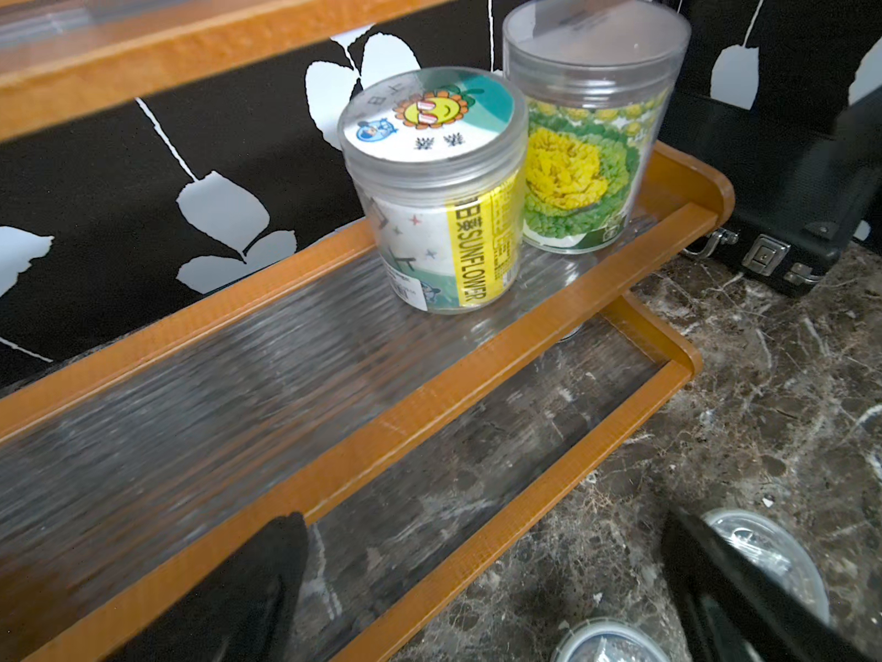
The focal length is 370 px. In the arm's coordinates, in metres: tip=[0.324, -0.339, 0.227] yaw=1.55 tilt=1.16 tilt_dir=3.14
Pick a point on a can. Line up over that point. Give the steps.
Can: pixel (433, 129)
Going straight down, the gripper lands at: (498, 603)
Gap right in the picture ≈ -0.019 m
Gap up in the picture ≈ 0.129 m
Picture right, in the arm's axes = (cos(yaw), sin(yaw)) = (cos(1.55), sin(1.55)) = (0.021, 1.000)
Picture up, in the arm's axes = (-sin(yaw), cos(yaw)) = (-1.000, 0.021)
Move = gap right · picture right + gap up · picture up = -0.019 · (0.021, 1.000) + 0.129 · (-1.000, 0.021) = (-0.129, -0.016) m
Target = tip + move = (0.324, -0.339) + (-0.129, -0.016) = (0.195, -0.355) m
Distance to move = √((-0.129)² + (-0.016)²) = 0.130 m
Lined up to begin with (within 0.02 m)? 0.130 ≥ 0.02, so no
